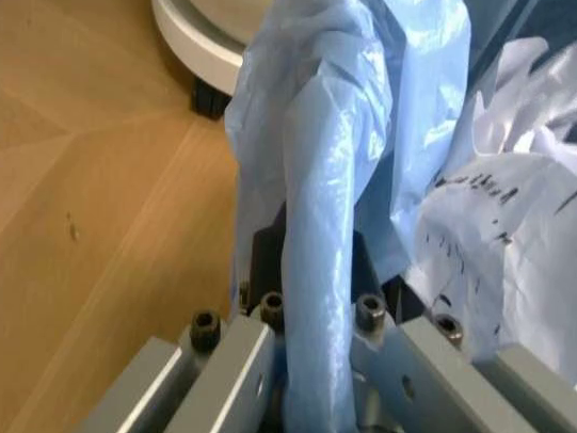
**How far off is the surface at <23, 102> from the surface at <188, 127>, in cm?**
About 24.3 centimeters, straight-line.

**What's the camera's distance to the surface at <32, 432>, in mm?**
354 millimeters from the camera.

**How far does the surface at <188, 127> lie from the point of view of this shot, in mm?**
525 millimeters, roughly.

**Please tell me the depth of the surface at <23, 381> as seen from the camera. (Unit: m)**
Maybe 0.369 meters.

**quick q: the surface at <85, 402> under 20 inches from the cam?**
yes

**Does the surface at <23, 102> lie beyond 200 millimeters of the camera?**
yes

